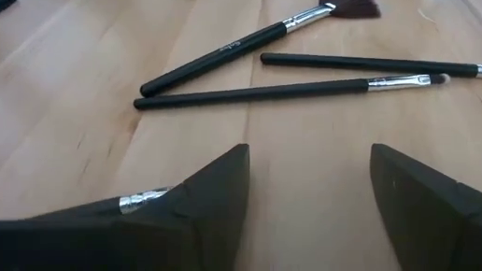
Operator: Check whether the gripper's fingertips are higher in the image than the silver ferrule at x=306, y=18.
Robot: No
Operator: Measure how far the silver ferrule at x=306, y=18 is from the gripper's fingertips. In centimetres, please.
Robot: Approx. 10.2 cm
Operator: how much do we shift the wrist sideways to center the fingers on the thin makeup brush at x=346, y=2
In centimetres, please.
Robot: Right by 3.0 cm
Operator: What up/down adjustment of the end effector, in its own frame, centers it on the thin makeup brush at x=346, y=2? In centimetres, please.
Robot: Up by 4.9 cm
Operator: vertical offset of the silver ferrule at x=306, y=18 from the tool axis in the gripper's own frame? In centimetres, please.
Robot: Up by 4.1 cm
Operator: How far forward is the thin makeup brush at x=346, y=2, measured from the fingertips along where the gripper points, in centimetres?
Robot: Approx. 11.7 cm
